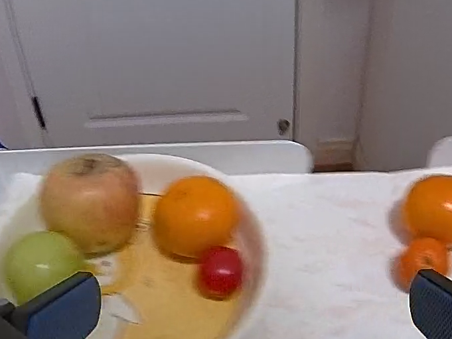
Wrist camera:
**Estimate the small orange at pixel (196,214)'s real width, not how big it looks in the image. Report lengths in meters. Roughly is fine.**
That'd be about 0.06 meters.

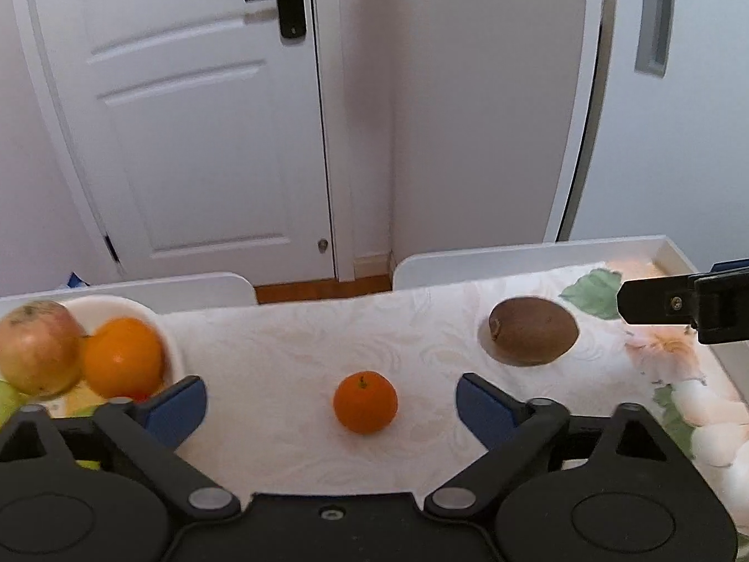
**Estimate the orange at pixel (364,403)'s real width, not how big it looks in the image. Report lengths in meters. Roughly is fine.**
That'd be about 0.04 meters.

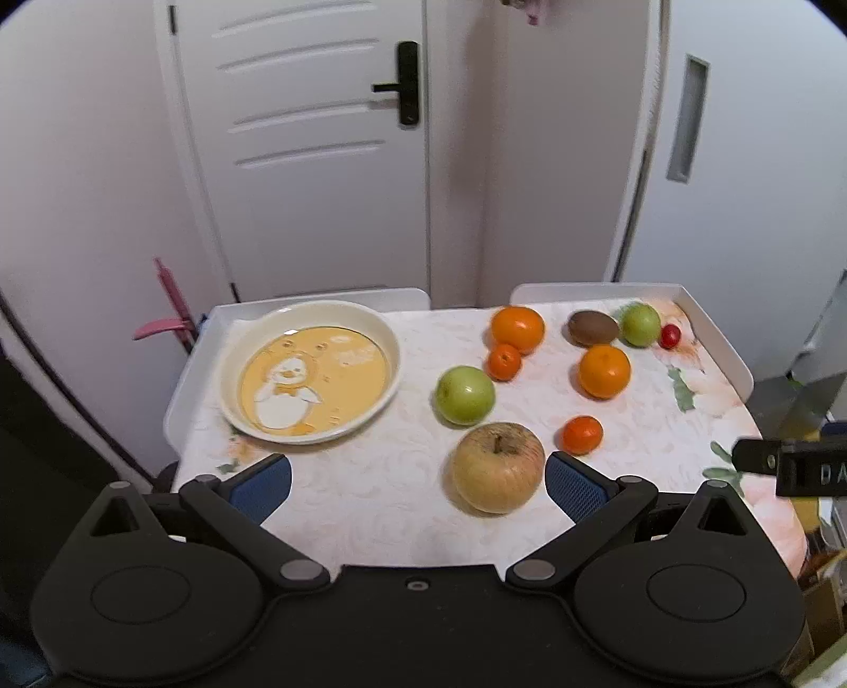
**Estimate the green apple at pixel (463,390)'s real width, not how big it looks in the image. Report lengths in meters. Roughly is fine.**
That'd be about 0.05 meters.

